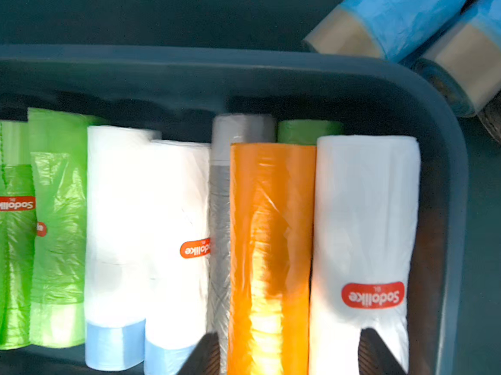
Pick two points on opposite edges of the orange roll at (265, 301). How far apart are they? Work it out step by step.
Real size ≈ 3.8 cm
Edge pixels: (231, 301), (308, 302)
Size in the image = √((308 - 231)² + (302 - 301)²) = 77 px
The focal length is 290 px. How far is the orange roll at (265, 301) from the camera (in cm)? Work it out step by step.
Depth = focal length × real size / size in the image = 290 × 3.8 / 77 = 14.3 cm
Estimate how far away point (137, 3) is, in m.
0.214
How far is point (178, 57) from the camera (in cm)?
14.2
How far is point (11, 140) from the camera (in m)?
0.184
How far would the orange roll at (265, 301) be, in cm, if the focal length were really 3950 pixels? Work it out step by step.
Depth = focal length × real size / size in the image = 3950 × 3.8 / 77 = 194.9 cm
